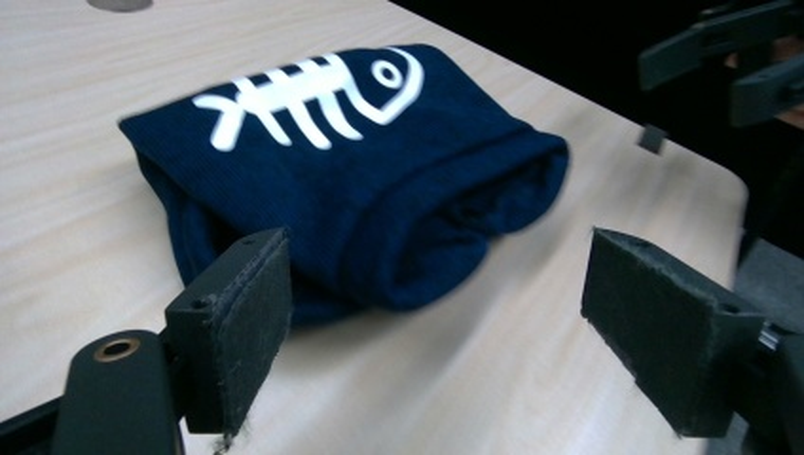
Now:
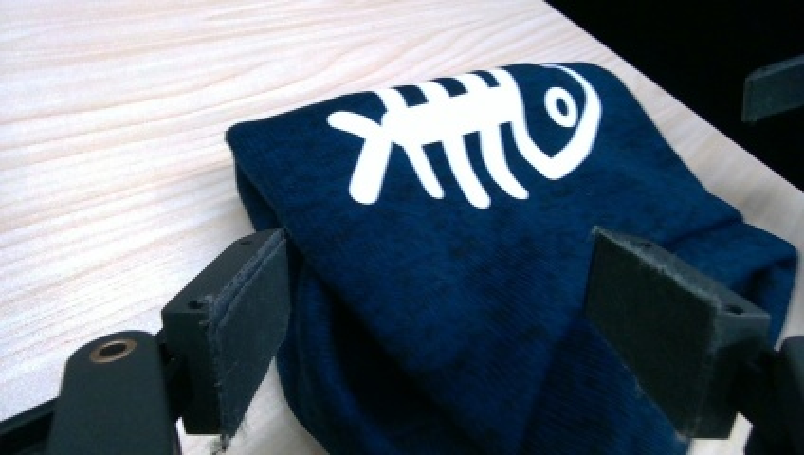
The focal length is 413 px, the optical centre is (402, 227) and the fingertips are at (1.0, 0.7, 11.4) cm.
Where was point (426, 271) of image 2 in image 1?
[272, 185]
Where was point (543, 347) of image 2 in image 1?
[350, 213]
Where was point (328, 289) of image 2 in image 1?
[201, 204]
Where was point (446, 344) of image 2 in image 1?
[286, 223]
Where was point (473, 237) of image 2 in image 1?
[313, 165]
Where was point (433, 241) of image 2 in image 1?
[280, 169]
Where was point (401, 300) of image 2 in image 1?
[251, 201]
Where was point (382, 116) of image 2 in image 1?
[236, 95]
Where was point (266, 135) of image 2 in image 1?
[147, 118]
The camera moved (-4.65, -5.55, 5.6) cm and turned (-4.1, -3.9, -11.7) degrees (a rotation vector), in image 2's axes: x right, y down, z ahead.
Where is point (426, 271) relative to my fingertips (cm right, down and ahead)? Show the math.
Same point in image 1: (272, 185)
Lens distortion: small
With the camera's turn undone = (272, 185) rotated by (4.1, 3.9, 11.7) degrees = (315, 133)
Shift in y = 133 - 271 = -138 px
Pixels from centre = 133 - 227 = -94 px
Depth = (focal length * move down - pixels from centre * move ahead) / shift = (413 * (-5.55) - (-94) * 5.6) / (-138) = (-2292.15 - (-526.4)) / (-138) = -1765.75 / (-138) = 12.8 cm
Right of the camera = (x - centre x) * depth / focal length = (426 - 402) * 12.8 / 413 = 0.7 cm
Down from the camera = (y - centre y) * depth / focal length = (271 - 227) * 12.8 / 413 = 1.4 cm
From the fingertips = (right, down, depth) - fingertips = (0.7, 1.4, 12.8) - (1.0, 0.7, 11.4) = (-0.3, 0.7, 1.4) cm
If I closed now, would that point be between the fingertips? maybe
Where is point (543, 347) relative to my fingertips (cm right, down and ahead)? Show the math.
Same point in image 1: (350, 213)
Lens distortion: small
With the camera's turn undone = (350, 213) rotated by (4.1, 3.9, 11.7) degrees = (385, 176)
Shift in y = 176 - 347 = -171 px
Pixels from centre = 176 - 227 = -51 px
Depth = (focal length * move down - pixels from centre * move ahead) / shift = (413 * (-5.55) - (-51) * 5.6) / (-171) = (-2292.15 - (-285.6)) / (-171) = -2006.55 / (-171) = 11.7 cm
Right of the camera = (x - centre x) * depth / focal length = (543 - 402) * 11.7 / 413 = 4.0 cm
Down from the camera = (y - centre y) * depth / focal length = (347 - 227) * 11.7 / 413 = 3.4 cm
From the fingertips = (right, down, depth) - fingertips = (4.0, 3.4, 11.7) - (1.0, 0.7, 11.4) = (3.0, 2.7, 0.3) cm
If I closed now, would that point be between the fingertips? no
